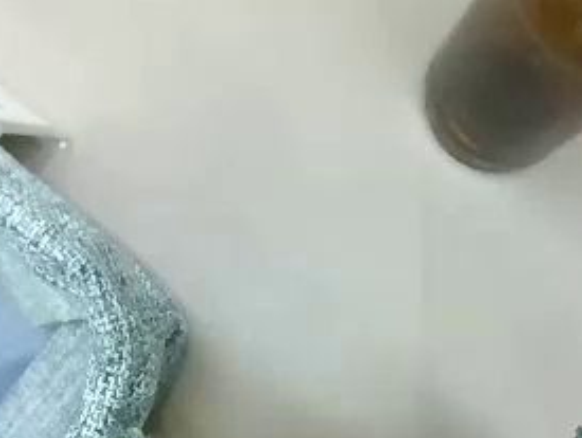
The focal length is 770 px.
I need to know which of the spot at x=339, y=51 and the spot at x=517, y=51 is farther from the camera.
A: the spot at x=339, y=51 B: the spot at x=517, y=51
A
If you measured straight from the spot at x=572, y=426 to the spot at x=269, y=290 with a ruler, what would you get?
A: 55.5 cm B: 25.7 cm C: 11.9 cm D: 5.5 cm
C
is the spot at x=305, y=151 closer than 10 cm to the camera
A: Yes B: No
B
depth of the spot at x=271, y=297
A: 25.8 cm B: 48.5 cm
A
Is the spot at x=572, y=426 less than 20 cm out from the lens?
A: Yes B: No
B
